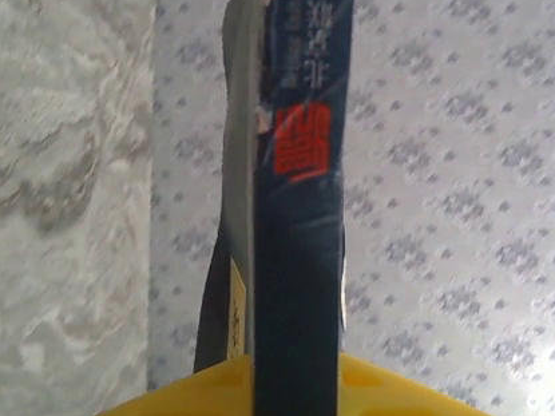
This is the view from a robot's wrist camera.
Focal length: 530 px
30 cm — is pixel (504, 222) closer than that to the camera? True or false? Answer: False
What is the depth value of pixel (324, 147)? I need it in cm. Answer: The depth is 5.0 cm.
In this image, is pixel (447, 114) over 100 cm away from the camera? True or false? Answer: False
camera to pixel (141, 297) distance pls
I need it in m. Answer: About 0.563 m from the camera.
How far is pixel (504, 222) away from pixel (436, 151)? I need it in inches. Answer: Around 4.6 in, point to point.
